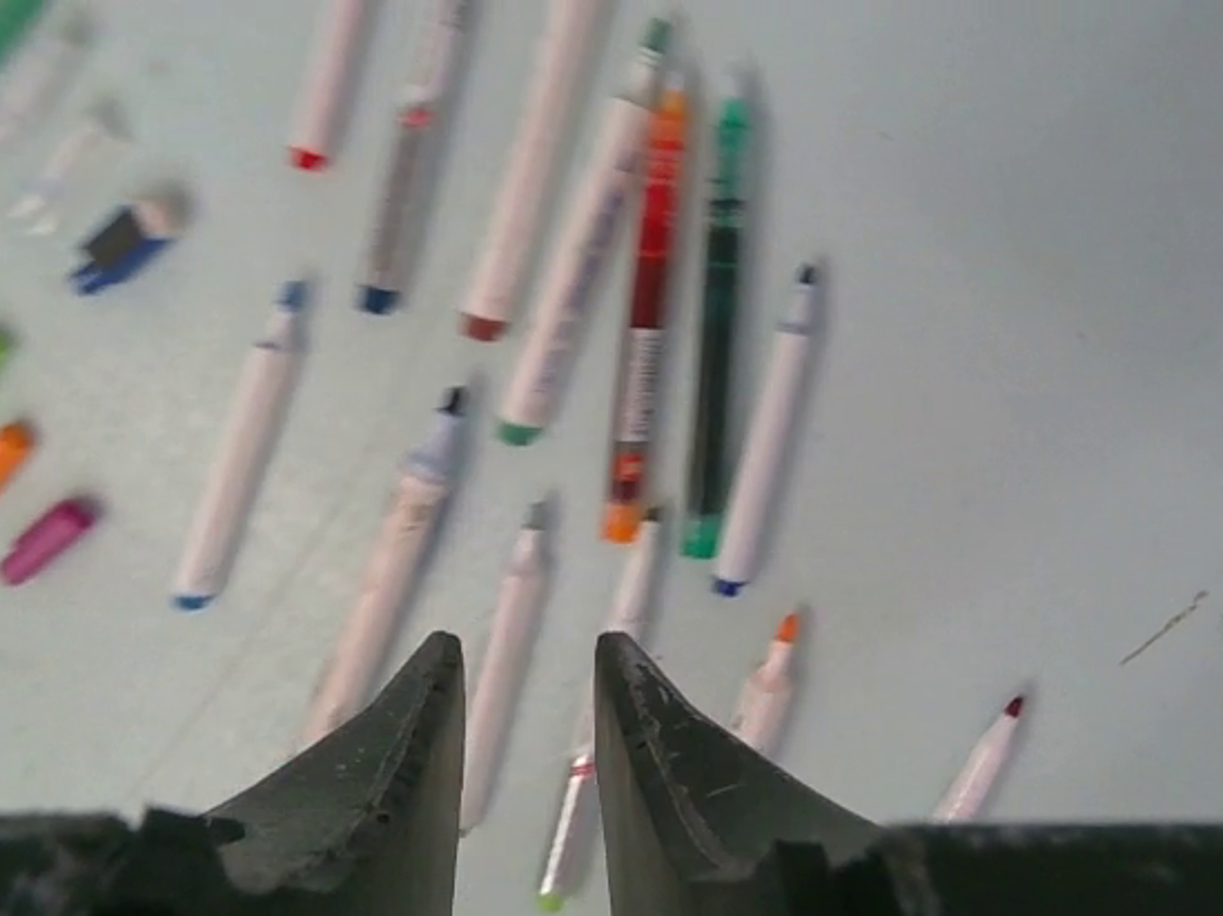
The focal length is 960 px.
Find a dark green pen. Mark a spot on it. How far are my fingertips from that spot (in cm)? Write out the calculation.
Where the fingertips would meet: pixel (526, 652), depth ≈ 14.9 cm
Dark green pen: pixel (729, 132), depth ≈ 23.5 cm
Forward = object depth − fingertip depth = 23.5 − 14.9 = 8.6 cm
Right of the fingertips ≈ 4.9 cm
Down from the fingertips ≈ -11.7 cm
Distance = √(forward² + right² + down²) = √(8.6² + 4.9² + (-11.7)²) = 15.3 cm
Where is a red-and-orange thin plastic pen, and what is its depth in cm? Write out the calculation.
Pixel: (644, 339)
Opposite edges: (620, 542), (674, 71)
Size in pixels = √((674 − 620)² + (542 − 71)²) = 474 px
Real size ≈ 12.1 cm
Distance from the camera = focal length × real size / size in pixels = 960 × 12.1 / 474 = 24.5 cm
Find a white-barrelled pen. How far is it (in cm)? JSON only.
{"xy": [526, 573], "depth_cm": 27.6}
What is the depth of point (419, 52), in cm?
25.0
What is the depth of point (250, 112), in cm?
27.5
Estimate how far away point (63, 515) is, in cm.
31.6
